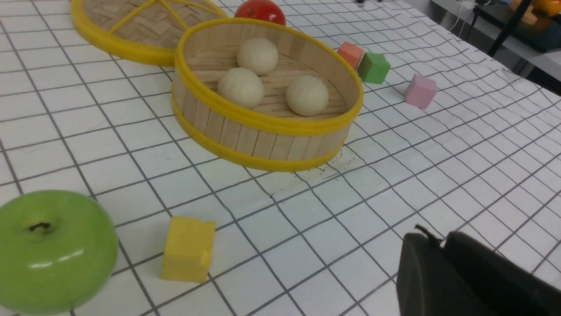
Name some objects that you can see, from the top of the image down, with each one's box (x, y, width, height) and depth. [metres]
round bamboo steamer basket: [71, 0, 156, 67], 0.516 m
round bamboo steamer basket: [172, 18, 191, 154], 0.390 m
white egg: [237, 38, 42, 38], 0.488 m
red block: [337, 42, 27, 27], 0.617 m
green block: [357, 52, 34, 32], 0.614 m
white egg: [217, 68, 48, 41], 0.426 m
pink block: [405, 74, 32, 35], 0.605 m
white egg: [286, 75, 43, 42], 0.456 m
green apple: [0, 190, 118, 125], 0.233 m
yellow block: [161, 217, 55, 66], 0.292 m

